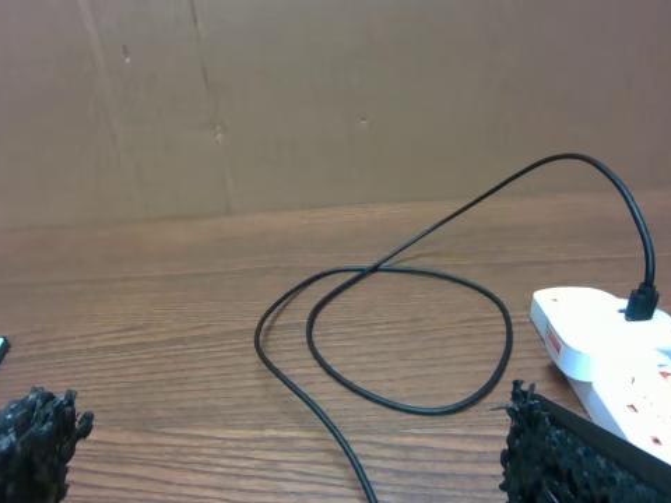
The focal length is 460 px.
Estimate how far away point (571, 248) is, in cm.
47.0
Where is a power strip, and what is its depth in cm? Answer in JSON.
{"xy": [614, 354], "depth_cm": 27.2}
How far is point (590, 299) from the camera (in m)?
0.35
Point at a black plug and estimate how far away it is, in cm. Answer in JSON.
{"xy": [645, 295], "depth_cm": 27.5}
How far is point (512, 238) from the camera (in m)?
0.50
